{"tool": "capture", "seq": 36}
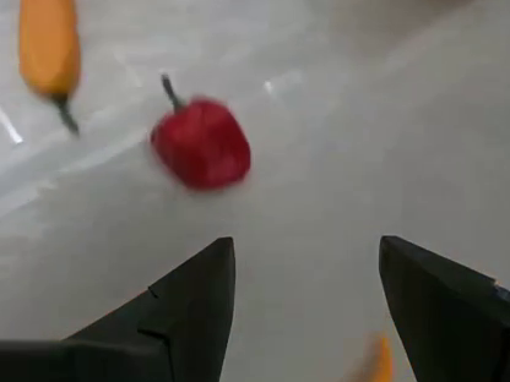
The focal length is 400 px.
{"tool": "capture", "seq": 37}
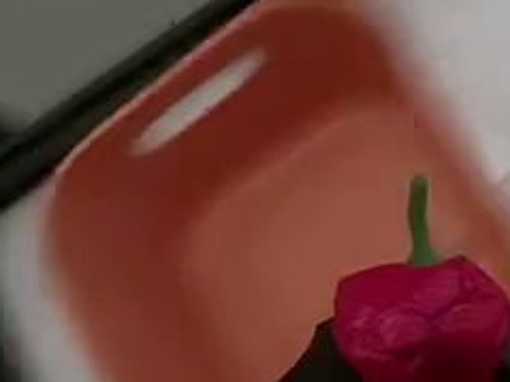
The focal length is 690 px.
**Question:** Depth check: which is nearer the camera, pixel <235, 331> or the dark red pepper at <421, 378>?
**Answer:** the dark red pepper at <421, 378>

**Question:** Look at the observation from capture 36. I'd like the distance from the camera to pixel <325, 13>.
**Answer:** 173 millimeters

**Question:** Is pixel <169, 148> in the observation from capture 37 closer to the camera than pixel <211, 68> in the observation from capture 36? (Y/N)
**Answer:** N

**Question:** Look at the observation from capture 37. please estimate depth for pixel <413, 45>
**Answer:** 280 millimeters

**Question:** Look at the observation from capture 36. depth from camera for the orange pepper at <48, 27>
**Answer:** 123 millimeters

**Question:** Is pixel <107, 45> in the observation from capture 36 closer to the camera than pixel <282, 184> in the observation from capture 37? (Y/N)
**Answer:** Y

